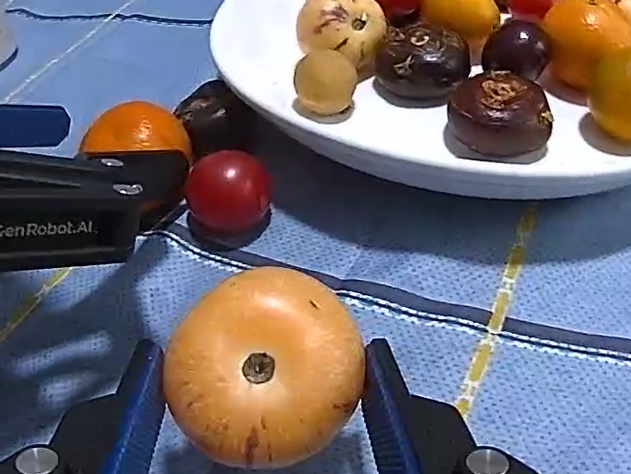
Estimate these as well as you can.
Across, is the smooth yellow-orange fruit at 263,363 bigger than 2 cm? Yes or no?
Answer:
Yes.
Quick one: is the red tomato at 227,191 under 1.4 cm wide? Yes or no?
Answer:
No.
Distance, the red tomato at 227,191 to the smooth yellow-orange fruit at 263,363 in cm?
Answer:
9.9
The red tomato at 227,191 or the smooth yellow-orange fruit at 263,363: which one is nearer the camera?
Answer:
smooth yellow-orange fruit
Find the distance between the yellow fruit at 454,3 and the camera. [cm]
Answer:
24.3
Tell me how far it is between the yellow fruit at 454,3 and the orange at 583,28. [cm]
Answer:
6.2
